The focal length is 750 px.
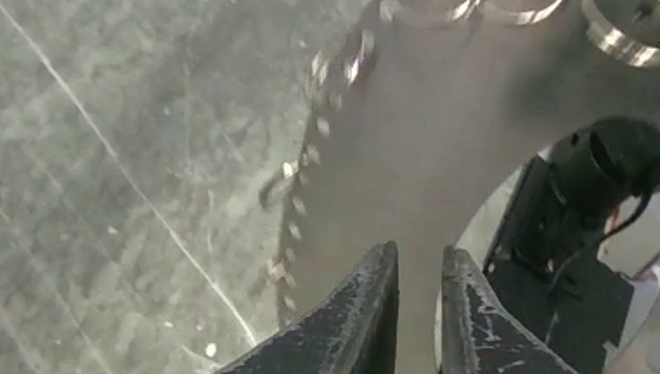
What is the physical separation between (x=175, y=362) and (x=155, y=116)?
6.79 inches

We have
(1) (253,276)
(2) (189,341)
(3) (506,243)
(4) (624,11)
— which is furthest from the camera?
(3) (506,243)

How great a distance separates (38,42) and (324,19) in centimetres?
22.2

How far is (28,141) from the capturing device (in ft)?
1.615

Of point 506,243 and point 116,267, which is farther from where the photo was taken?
point 506,243

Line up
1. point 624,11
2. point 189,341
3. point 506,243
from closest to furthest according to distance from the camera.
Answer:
point 624,11 < point 189,341 < point 506,243

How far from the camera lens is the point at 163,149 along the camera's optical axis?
1.713 ft

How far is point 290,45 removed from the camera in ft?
2.002

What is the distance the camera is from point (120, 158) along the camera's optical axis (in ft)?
1.666

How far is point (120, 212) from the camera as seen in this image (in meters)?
0.489

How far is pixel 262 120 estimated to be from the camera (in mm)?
563

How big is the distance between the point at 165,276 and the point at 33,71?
0.539 feet

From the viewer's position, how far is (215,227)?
50.5 cm

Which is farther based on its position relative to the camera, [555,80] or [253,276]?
[253,276]

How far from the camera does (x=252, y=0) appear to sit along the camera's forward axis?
2.039 ft

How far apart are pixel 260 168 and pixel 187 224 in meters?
0.069

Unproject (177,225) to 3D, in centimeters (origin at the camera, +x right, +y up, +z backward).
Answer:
(-9.4, -2.4, -49.6)

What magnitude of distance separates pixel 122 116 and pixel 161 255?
0.104m

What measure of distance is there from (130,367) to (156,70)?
0.706 ft

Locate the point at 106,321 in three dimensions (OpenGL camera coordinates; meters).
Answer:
(-0.124, -0.076, -0.451)

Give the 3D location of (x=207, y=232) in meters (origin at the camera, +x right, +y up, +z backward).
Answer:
(-0.077, -0.029, -0.501)

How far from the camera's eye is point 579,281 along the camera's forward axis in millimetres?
583
